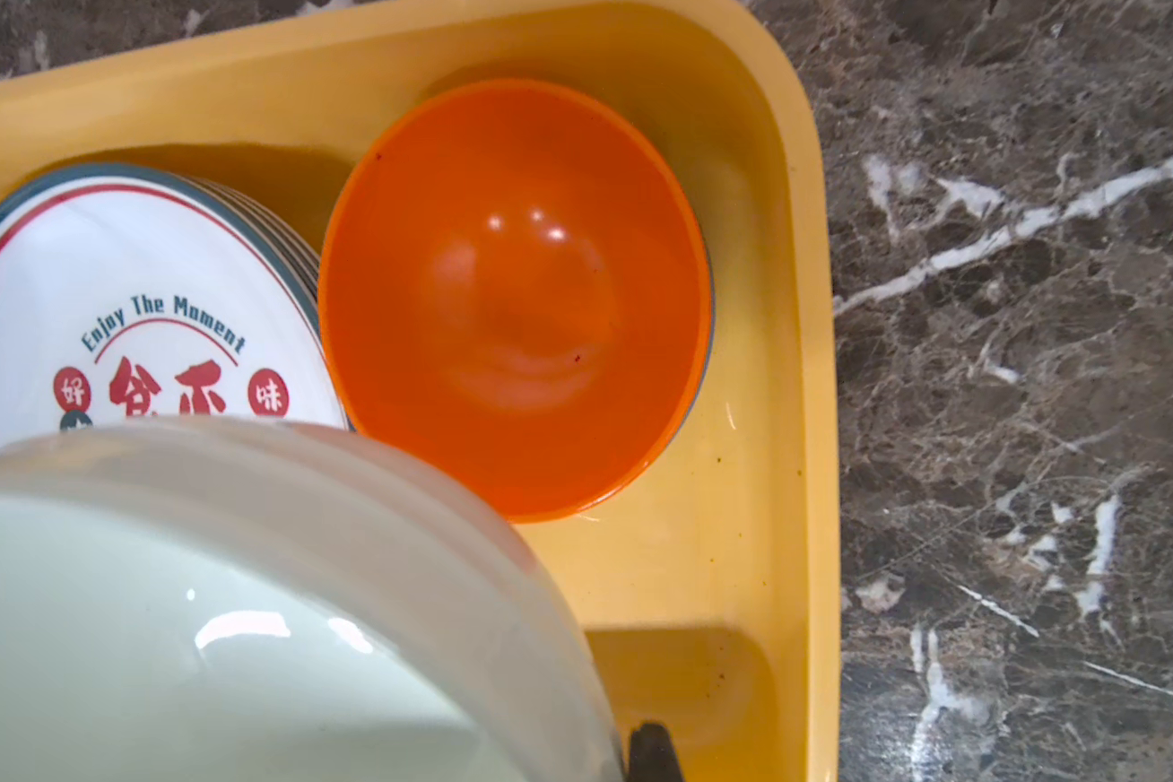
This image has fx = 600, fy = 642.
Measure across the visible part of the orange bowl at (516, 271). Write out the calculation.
Real size ≈ 11.3 cm
Edges: (345, 187), (695, 394)
Size in the image = √((695 − 345)² + (394 − 187)²) = 407 px
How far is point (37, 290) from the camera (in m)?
0.23
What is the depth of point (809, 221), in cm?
13.9
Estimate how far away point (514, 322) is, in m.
0.21
